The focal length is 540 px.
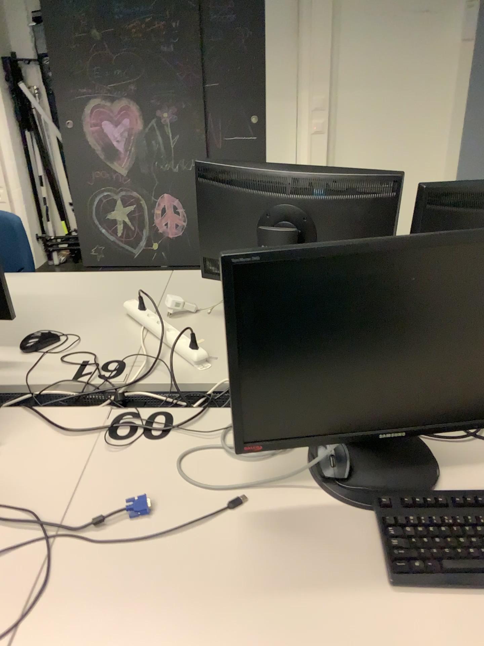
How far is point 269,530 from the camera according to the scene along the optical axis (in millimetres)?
920

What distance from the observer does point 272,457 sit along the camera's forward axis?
42.6 inches

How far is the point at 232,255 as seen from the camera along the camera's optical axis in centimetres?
80

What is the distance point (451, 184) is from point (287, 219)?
0.42 metres

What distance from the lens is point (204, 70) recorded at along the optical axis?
3.58m

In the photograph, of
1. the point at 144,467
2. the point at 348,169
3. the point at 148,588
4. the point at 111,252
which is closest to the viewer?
the point at 148,588

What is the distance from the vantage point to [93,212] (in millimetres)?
4062

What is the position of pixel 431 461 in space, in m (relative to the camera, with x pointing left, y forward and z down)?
(-0.37, 1.04, 0.28)

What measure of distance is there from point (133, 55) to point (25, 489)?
3269mm

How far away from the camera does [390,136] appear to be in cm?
365

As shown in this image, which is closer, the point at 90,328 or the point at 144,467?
the point at 144,467

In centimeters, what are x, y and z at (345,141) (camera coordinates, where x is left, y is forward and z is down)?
(-72, 370, -121)

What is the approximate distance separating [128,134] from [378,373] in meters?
3.32

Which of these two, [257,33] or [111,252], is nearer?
[257,33]

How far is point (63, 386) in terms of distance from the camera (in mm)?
1379

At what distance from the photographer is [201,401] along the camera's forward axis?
130 cm

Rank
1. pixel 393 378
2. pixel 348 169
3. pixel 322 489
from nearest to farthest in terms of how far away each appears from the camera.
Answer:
pixel 393 378 → pixel 322 489 → pixel 348 169

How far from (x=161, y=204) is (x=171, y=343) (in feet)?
8.57

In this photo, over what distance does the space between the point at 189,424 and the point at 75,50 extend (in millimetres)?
3265

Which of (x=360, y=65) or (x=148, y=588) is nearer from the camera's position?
(x=148, y=588)

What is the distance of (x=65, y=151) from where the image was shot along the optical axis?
3984 mm

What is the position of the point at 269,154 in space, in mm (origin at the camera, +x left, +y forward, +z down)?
(-206, 3838, -1160)

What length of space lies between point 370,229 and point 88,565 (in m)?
1.00
